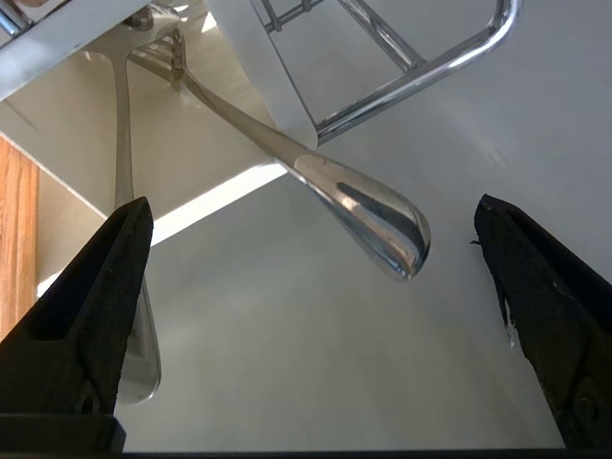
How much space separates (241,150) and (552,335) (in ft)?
0.460

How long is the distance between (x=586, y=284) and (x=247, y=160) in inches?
5.29

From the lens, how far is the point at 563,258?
95 mm

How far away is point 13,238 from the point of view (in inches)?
6.80

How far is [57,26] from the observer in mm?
111

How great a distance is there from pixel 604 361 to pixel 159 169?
7.25 inches

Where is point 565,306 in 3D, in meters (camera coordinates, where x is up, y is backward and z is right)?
(-0.016, -0.085, 0.052)

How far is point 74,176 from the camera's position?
16.8 cm

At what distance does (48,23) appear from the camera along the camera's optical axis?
109mm

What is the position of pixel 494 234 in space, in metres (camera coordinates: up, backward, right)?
(-0.002, -0.115, 0.051)

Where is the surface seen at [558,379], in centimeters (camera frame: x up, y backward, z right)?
(-3.1, -8.8, 5.2)

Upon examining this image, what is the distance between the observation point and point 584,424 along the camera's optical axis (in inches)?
3.19

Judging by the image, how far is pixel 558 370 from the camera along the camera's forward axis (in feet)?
0.290

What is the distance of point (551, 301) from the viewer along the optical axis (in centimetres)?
8.9

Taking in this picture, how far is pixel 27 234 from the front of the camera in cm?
17.6
